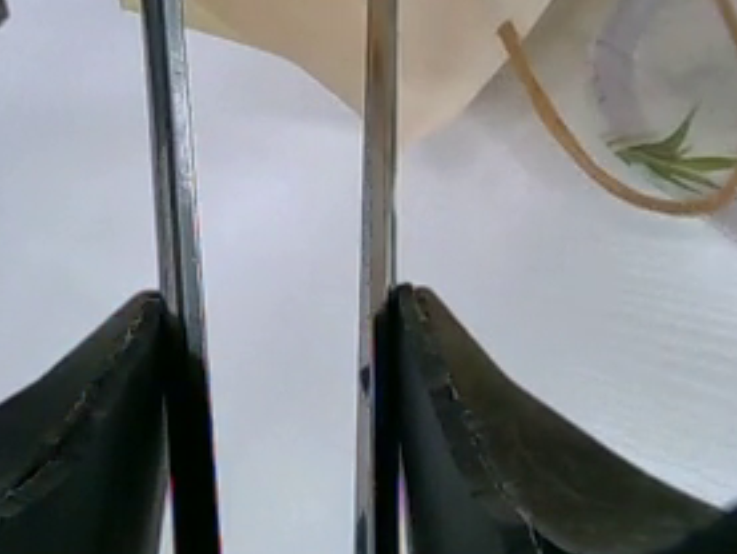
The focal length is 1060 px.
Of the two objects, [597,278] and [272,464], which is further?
[272,464]

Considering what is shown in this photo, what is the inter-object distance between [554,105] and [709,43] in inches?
2.49

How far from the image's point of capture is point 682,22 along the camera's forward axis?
1.221ft

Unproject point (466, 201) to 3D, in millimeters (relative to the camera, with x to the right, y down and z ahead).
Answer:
(40, -32, 431)

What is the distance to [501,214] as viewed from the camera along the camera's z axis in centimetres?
42.0

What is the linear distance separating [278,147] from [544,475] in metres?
0.43

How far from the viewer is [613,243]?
388 mm

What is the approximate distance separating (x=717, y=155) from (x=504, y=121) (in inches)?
3.53

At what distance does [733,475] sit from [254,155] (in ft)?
0.88

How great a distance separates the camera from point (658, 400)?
375mm

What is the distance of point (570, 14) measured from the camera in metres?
0.40

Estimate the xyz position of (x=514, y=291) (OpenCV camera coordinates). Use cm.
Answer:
(5.7, 0.5, 41.5)

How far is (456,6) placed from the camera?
1.178 feet

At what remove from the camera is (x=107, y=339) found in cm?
12.2

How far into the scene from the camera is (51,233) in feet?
2.05

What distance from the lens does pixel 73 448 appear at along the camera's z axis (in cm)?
9.1

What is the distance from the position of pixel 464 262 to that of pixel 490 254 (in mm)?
13

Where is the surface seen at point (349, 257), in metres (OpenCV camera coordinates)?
(-0.009, -0.010, 0.471)
